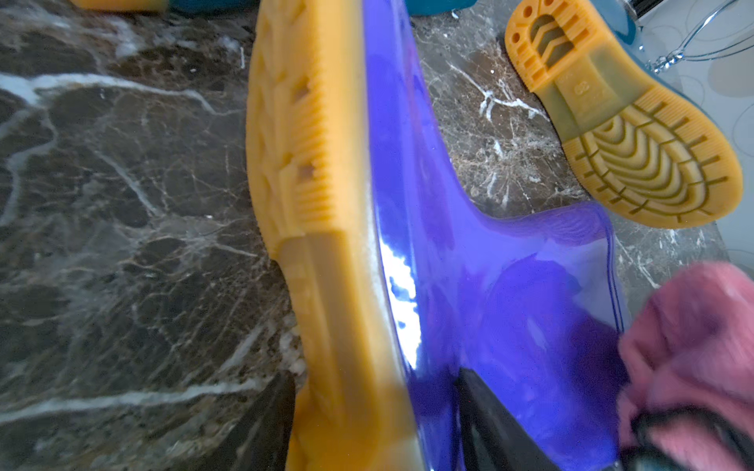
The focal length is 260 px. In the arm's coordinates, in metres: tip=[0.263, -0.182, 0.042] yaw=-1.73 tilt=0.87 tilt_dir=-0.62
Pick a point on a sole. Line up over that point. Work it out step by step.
Sole: pixel (653, 159)
Going straight down, the gripper lands at: (373, 384)
Offset right in the picture ≈ 0.250 m
Offset up in the picture ≈ 0.138 m
Picture right, in the arm's axes = (cos(yaw), sin(yaw)) = (cos(-1.73), sin(-1.73)) = (-0.159, -0.987)
Picture up, in the arm's axes = (-sin(yaw), cos(yaw)) = (0.987, -0.159)
Move = offset right * picture right + offset up * picture up = 0.250 * (-0.159, -0.987) + 0.138 * (0.987, -0.159) = (0.096, -0.269) m
New position = tip + move = (0.263, -0.182) + (0.096, -0.269) = (0.359, -0.451) m
Length of the move = sqrt(0.096^2 + (-0.269)^2) = 0.286 m
Lined up to begin with (within 0.02 m)? 0.286 >= 0.02, so no
